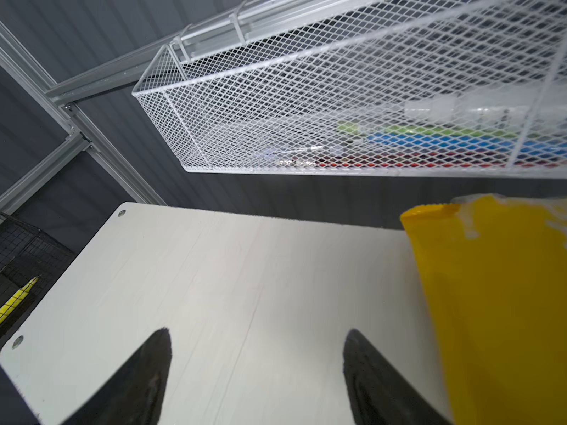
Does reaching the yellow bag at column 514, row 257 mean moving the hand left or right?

Right

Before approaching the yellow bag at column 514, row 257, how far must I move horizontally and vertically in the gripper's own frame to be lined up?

0.112 meters to the right and 0.023 meters up

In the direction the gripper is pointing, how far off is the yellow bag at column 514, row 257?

0.024 meters

